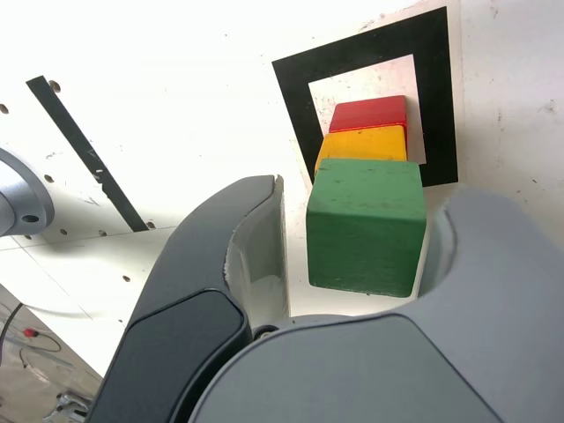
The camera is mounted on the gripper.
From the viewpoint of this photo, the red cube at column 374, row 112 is 19.1 centimeters away.
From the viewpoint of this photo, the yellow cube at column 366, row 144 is 16.6 centimeters away.
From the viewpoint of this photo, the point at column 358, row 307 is 32.0 centimeters away.
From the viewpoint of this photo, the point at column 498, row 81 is 18.7 centimeters away.
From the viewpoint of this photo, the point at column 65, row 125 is 27.6 centimeters away.
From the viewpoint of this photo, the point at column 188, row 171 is 27.5 centimeters away.
